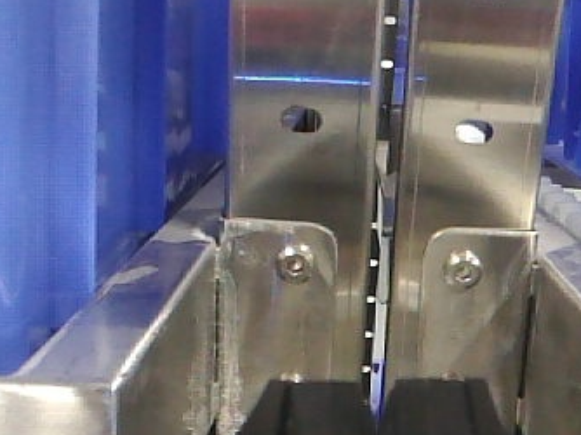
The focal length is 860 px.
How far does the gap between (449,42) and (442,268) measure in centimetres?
7.0

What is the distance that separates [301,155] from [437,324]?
69 millimetres

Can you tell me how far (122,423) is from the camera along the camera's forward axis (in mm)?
185

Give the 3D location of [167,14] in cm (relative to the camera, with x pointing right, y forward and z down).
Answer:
(-5.1, 35.8, -8.4)

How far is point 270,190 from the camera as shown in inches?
10.50

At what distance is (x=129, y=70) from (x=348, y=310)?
110 mm

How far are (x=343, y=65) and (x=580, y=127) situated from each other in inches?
16.67

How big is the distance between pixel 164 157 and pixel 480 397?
0.916ft

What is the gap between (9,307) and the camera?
0.767 feet

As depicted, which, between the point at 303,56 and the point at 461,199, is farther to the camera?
the point at 461,199

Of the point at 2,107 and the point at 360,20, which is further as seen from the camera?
the point at 360,20

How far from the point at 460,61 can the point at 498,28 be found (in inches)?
0.78

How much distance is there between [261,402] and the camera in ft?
0.34

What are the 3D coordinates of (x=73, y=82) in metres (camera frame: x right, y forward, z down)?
(-0.058, 0.237, -0.037)

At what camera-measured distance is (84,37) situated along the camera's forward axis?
0.23 metres

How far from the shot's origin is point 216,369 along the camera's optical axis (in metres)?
0.29

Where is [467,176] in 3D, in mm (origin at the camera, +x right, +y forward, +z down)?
(55, 261, -13)

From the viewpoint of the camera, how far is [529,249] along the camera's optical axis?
0.29 m

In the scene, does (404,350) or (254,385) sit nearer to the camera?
(404,350)

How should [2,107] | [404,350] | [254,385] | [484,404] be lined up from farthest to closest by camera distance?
[254,385] > [404,350] > [2,107] > [484,404]

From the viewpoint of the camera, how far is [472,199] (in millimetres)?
269

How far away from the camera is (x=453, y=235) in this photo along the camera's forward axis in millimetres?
272

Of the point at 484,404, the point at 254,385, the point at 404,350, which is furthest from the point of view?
the point at 254,385
